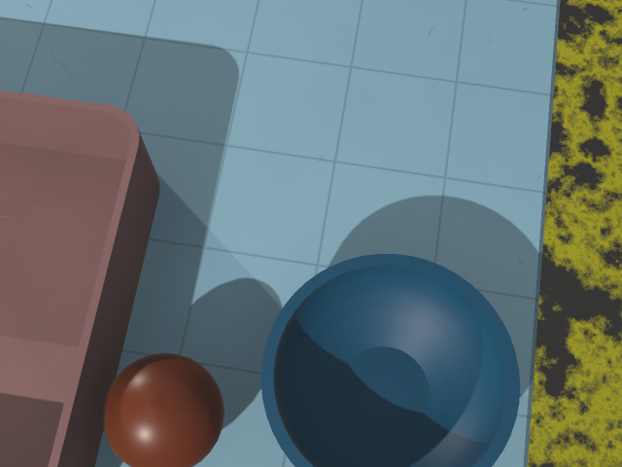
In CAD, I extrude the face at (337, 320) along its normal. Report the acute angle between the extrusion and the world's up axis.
41°
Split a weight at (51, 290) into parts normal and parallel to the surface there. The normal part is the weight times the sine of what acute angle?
90°
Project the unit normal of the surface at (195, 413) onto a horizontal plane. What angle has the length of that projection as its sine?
39°
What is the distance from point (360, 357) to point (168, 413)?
8.2 centimetres
